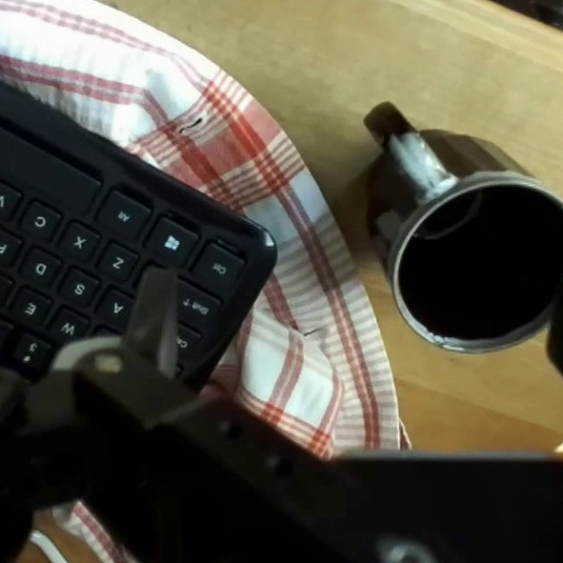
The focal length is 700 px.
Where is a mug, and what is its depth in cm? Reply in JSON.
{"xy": [475, 232], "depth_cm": 31.8}
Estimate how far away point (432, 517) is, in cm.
8.3
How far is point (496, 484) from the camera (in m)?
0.090
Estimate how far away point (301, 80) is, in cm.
32.1
